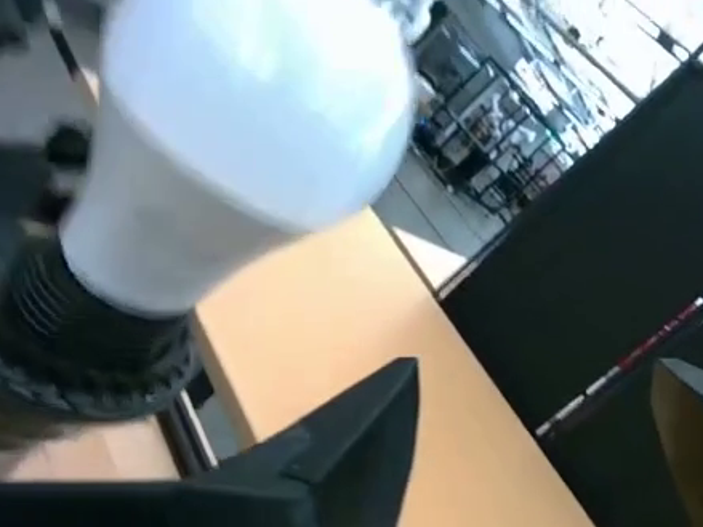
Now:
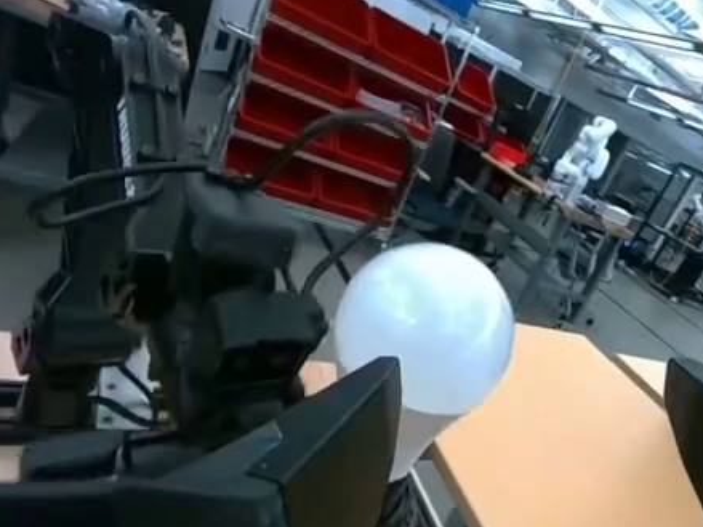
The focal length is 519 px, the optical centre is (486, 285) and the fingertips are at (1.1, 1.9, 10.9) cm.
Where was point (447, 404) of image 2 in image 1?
[290, 210]
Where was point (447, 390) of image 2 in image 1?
[294, 193]
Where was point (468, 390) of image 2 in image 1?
[326, 204]
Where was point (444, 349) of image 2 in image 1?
[304, 133]
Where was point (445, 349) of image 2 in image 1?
[306, 134]
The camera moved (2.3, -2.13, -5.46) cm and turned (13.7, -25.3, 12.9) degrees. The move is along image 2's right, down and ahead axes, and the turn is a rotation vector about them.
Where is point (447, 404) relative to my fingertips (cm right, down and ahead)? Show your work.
Same point in image 1: (290, 210)
Lens distortion: small
With the camera's turn undone = (290, 210) rotated by (-13.7, 25.3, -12.9) degrees = (530, 354)
Shift in x = 530 − 447 = 83 px
Pixels from centre = 530 − 486 = 44 px
Depth = (focal length × move right − pixels from centre × move ahead) ÷ shift = (519 × 2.3 − 44 × (-5.46)) ÷ 83 = (1193.7 − (-240.24)) ÷ 83 = 1433.94 ÷ 83 = 17.3 cm
Right of the camera = (x − centre x) × depth ÷ focal length = (447 − 486) × 17.3 ÷ 519 = -1.3 cm
Down from the camera = (y − centre y) × depth ÷ focal length = (404 − 285) × 17.3 ÷ 519 = 4.0 cm
From the fingertips = (right, down, depth) − fingertips = (-1.3, 4.0, 17.3) − (1.1, 1.9, 10.9) = (-2.4, 2.1, 6.4) cm
Between the fingers? no
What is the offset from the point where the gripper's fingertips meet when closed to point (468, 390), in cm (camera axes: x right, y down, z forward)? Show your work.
Same point in image 1: (326, 204)
Lens distortion: small
With the camera's turn undone = (326, 204) rotated by (-13.7, 25.3, -12.9) degrees = (560, 341)
Shift in x = 560 − 468 = 92 px
Pixels from centre = 560 − 486 = 74 px
Depth = (focal length × move right − pixels from centre × move ahead) ÷ shift = (519 × 2.3 − 74 × (-5.46)) ÷ 92 = (1193.7 − (-404.04)) ÷ 92 = 1597.74 ÷ 92 = 17.4 cm
Right of the camera = (x − centre x) × depth ÷ focal length = (468 − 486) × 17.4 ÷ 519 = -0.6 cm
Down from the camera = (y − centre y) × depth ÷ focal length = (390 − 285) × 17.4 ÷ 519 = 3.5 cm
From the fingertips = (right, down, depth) − fingertips = (-0.6, 3.5, 17.4) − (1.1, 1.9, 10.9) = (-1.7, 1.6, 6.5) cm
Between the fingers? no
